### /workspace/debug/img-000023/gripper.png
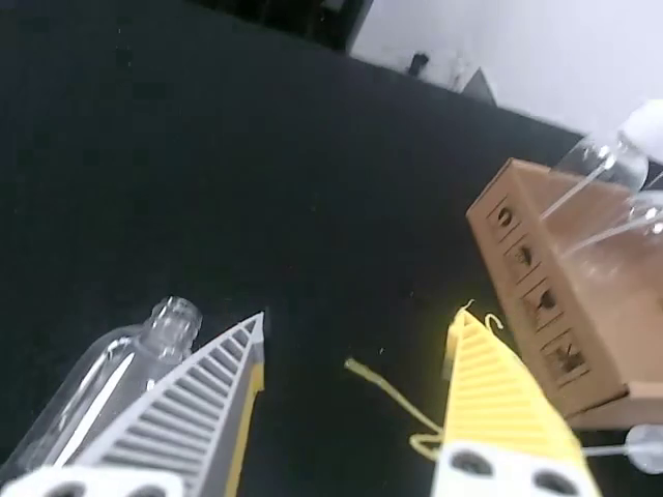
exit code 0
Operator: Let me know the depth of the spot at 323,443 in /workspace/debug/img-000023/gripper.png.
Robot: It's about 22.3 cm away.
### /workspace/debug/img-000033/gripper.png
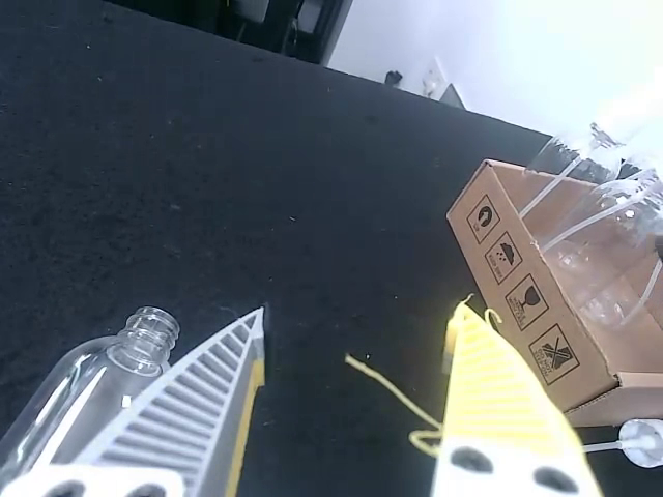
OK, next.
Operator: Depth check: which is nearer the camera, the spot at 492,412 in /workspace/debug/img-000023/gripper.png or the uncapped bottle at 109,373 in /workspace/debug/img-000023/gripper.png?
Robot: The spot at 492,412 in /workspace/debug/img-000023/gripper.png, I think.
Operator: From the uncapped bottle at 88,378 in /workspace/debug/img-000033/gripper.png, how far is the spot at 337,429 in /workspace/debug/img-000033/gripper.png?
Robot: Best guess: 11.7 cm.
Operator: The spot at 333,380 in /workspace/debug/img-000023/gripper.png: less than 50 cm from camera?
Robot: yes
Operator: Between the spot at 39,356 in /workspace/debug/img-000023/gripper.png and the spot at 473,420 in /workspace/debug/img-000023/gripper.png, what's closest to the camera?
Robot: The spot at 473,420 in /workspace/debug/img-000023/gripper.png, I think.
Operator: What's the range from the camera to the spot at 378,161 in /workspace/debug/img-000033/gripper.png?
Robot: 40.3 cm or so.
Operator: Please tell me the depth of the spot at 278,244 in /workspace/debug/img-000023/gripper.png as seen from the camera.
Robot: The camera is 28.6 cm from the spot at 278,244 in /workspace/debug/img-000023/gripper.png.
